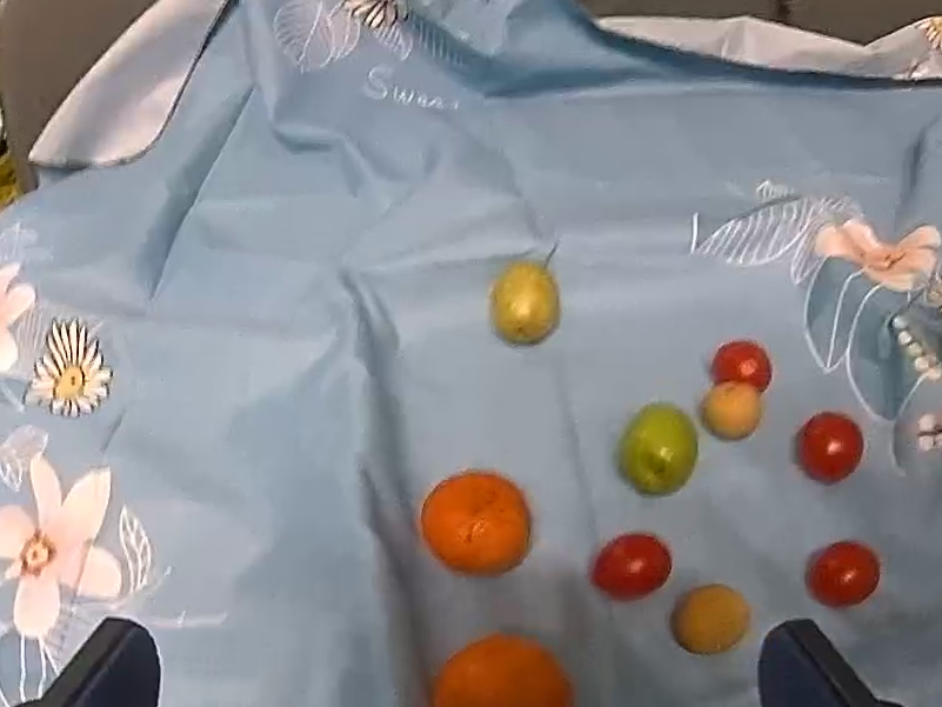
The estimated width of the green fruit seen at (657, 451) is 3.2 cm.
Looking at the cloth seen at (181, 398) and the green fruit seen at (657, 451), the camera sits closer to the green fruit.
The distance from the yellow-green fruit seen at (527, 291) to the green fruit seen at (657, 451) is 11.2 cm.
